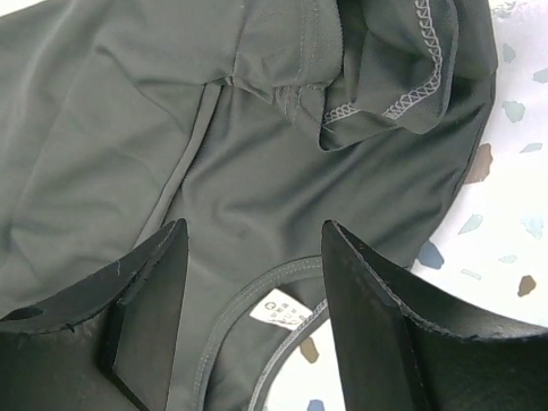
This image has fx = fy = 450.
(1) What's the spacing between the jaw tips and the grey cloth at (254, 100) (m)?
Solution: 0.119
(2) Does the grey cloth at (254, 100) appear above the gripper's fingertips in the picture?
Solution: yes
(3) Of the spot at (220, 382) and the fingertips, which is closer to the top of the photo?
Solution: the fingertips
